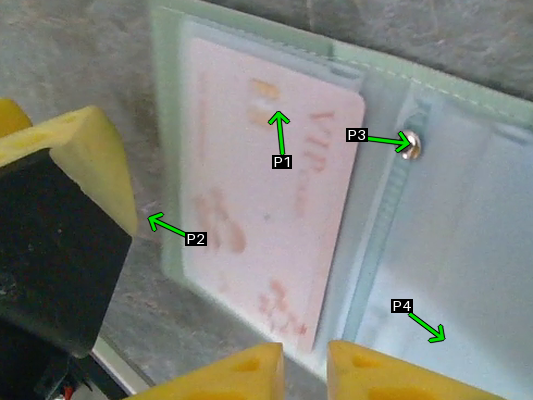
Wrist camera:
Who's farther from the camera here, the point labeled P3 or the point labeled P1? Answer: The point labeled P1.
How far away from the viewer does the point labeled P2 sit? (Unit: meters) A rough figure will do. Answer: 0.18 m.
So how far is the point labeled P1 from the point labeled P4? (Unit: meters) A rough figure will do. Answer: 0.07 m.
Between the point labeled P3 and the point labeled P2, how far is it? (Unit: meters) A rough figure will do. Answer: 0.12 m.
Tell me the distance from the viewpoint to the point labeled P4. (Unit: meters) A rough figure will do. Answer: 0.10 m.
